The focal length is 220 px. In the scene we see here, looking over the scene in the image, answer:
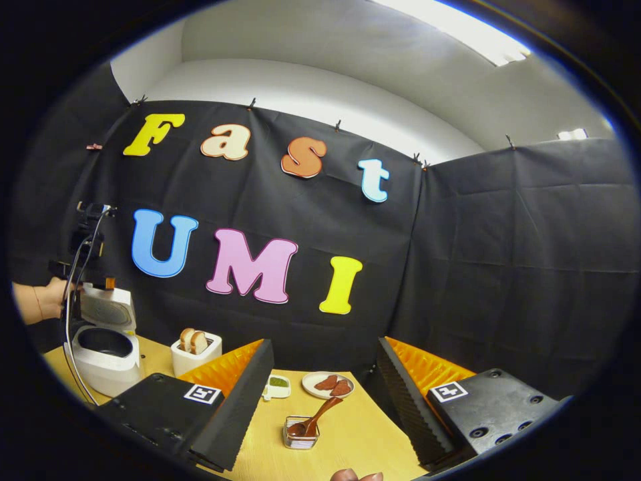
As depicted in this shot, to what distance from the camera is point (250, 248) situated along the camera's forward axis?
0.861 metres

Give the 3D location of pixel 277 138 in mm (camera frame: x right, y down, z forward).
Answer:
(-214, -570, 928)

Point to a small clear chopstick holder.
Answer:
(300, 441)

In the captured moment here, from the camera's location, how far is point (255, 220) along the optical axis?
0.872 m

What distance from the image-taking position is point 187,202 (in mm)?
793

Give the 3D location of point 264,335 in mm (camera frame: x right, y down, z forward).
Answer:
(-250, 467, 827)

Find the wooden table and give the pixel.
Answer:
(357, 433)

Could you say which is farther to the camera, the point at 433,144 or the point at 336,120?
the point at 433,144

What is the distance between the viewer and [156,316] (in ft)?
2.286

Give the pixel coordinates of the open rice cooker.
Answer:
(103, 364)

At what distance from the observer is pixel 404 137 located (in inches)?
52.52

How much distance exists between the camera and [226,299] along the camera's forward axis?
805 mm

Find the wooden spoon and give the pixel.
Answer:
[323,410]

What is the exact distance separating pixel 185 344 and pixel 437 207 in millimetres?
1328

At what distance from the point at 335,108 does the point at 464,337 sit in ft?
5.398

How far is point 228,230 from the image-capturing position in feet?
2.744

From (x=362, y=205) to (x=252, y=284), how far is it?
671 mm

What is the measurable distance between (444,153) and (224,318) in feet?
6.793

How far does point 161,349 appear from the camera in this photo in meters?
0.580

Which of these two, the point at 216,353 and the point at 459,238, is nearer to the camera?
the point at 216,353

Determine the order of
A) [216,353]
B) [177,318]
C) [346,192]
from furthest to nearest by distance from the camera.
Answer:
1. [346,192]
2. [177,318]
3. [216,353]
